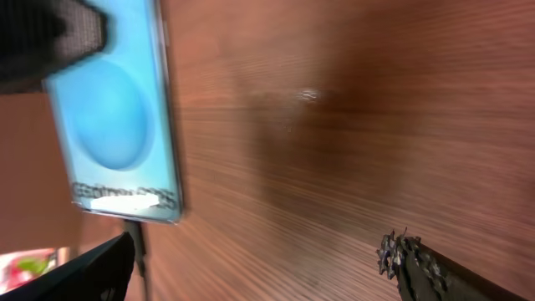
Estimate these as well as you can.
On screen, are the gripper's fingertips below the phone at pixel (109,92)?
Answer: Yes.
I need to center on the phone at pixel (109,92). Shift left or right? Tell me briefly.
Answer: The phone at pixel (109,92) lies to the gripper's left.
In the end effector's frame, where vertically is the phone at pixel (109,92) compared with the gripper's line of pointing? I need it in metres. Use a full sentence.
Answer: For the arm to point straight at the phone at pixel (109,92), its up/down shift in the gripper's own frame is 0.045 metres up.
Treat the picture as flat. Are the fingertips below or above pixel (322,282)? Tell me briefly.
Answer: In the picture, the fingertips are above pixel (322,282).
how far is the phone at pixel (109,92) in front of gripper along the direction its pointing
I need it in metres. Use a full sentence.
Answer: The forward offset of the phone at pixel (109,92) from the gripper's fingertips along the approach axis is 0.046 metres.
